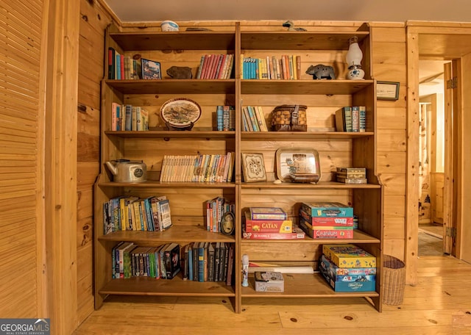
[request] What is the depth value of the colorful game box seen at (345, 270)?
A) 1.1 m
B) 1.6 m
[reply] B)
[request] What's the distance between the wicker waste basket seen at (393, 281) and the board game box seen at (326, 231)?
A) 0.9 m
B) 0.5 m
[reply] B)
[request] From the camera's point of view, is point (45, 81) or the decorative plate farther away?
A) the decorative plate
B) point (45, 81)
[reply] A)
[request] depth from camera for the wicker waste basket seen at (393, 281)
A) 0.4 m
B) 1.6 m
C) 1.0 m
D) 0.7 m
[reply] B)
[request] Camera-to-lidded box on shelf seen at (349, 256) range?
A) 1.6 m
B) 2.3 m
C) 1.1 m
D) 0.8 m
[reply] A)
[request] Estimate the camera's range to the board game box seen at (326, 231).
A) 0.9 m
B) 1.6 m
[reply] B)
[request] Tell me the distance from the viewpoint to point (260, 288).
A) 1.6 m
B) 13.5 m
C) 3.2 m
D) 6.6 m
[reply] A)
